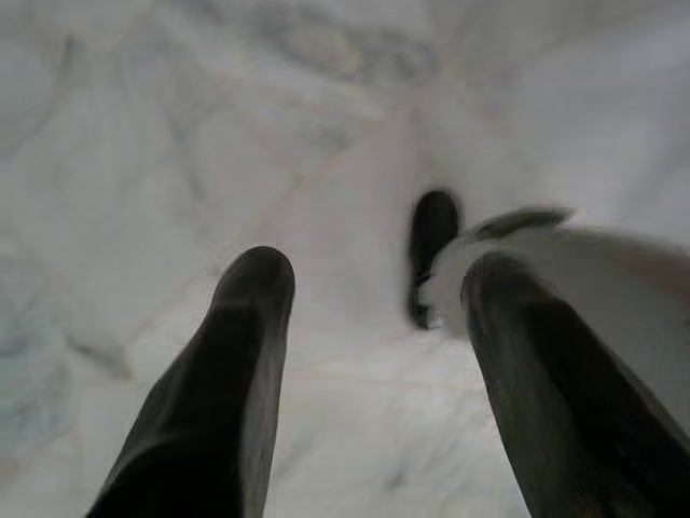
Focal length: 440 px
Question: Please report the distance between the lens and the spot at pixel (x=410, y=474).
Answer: About 0.676 m

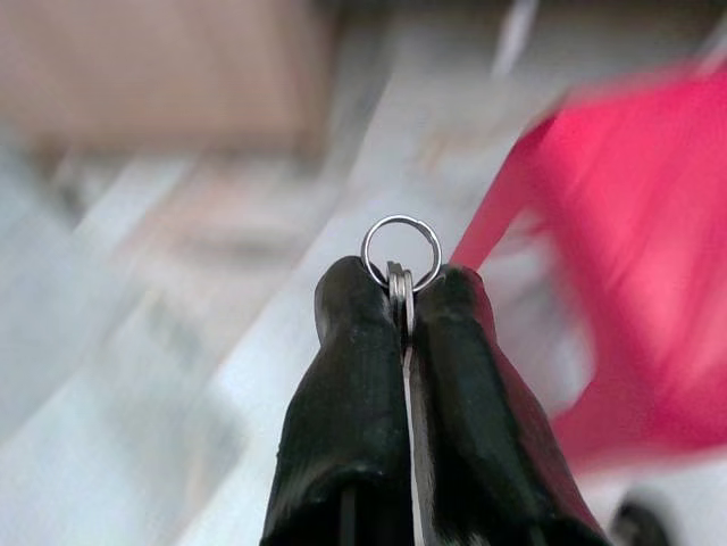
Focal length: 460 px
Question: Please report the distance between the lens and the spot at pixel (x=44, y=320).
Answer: About 0.816 m

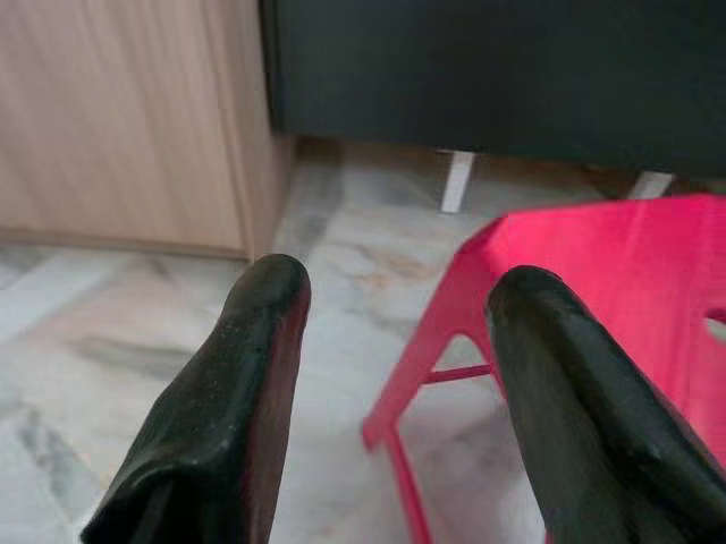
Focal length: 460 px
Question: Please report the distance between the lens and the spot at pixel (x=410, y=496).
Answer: About 0.521 m

